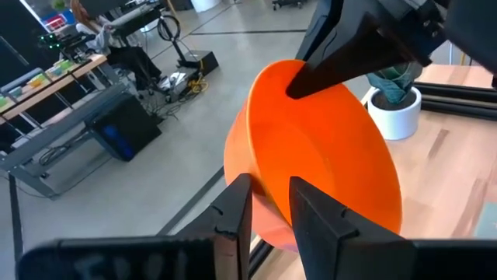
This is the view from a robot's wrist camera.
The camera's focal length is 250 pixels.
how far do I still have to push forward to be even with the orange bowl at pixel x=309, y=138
0.089 m in the pointing direction.

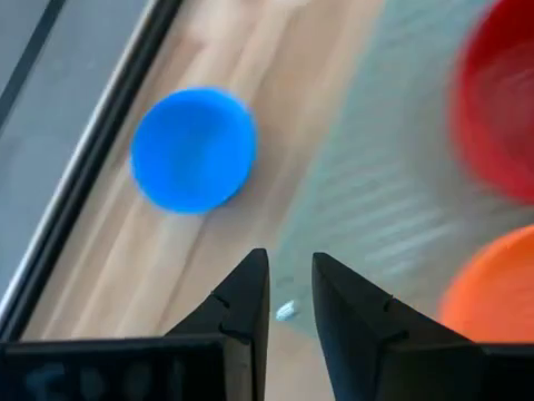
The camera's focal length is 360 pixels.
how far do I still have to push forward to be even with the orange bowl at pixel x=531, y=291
0.040 m in the pointing direction.

